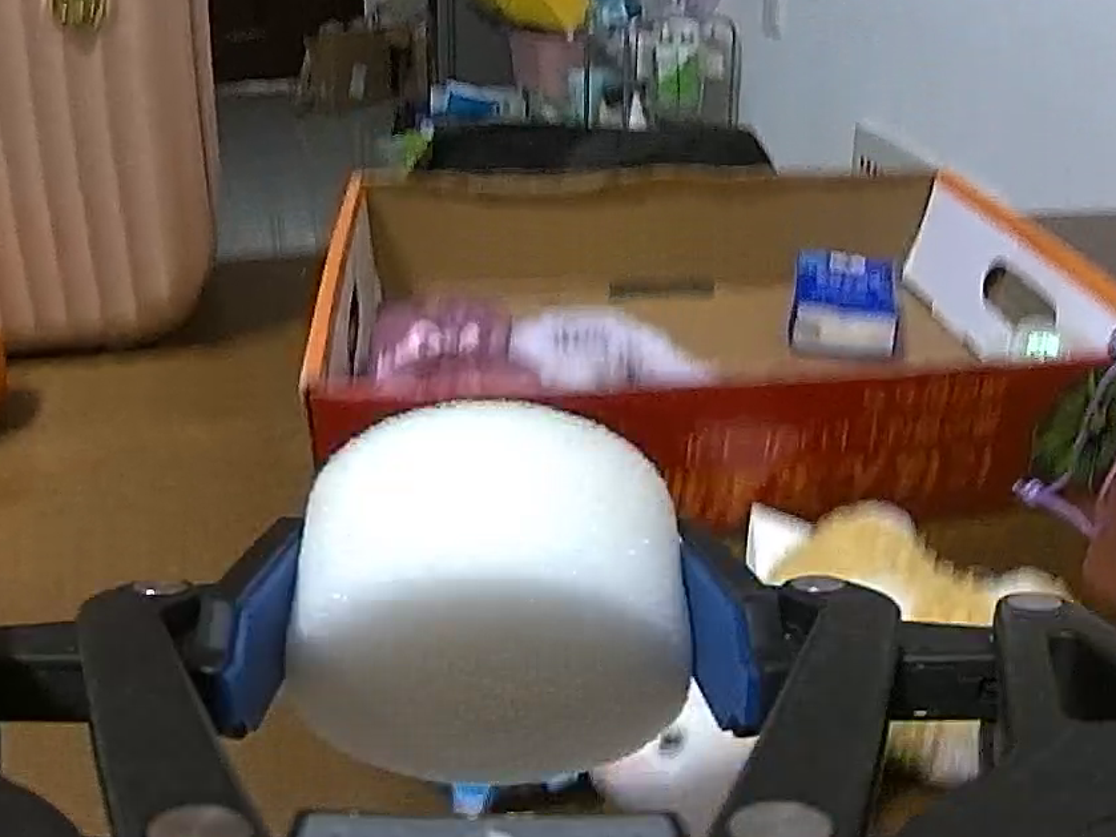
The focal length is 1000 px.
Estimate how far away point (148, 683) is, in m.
0.082
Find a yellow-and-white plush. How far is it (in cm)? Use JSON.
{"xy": [882, 554], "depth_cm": 24.1}
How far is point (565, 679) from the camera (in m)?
0.122
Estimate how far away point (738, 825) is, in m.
0.060
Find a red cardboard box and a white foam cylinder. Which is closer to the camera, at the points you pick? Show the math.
Red cardboard box: at (765, 446), depth ≈ 31.9 cm
White foam cylinder: at (484, 580), depth ≈ 11.7 cm
Depths: 11.7 < 31.9
Closer: white foam cylinder
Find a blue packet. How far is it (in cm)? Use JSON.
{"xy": [839, 301], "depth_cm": 47.4}
